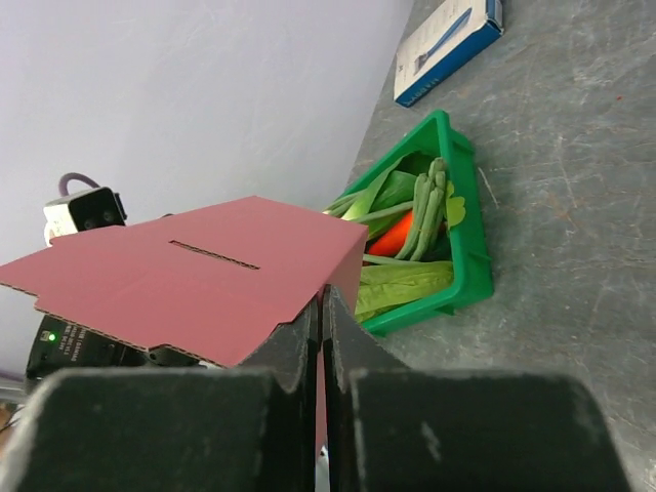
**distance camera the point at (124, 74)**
approximately 26.7in

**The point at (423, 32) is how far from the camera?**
approximately 24.7in

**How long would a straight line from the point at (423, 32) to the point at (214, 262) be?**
approximately 24.3in

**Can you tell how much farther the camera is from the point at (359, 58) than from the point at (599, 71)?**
approximately 16.8in

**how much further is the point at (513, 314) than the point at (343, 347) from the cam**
approximately 11.9in

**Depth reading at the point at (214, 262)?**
approximately 6.1in

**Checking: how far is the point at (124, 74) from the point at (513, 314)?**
approximately 27.6in

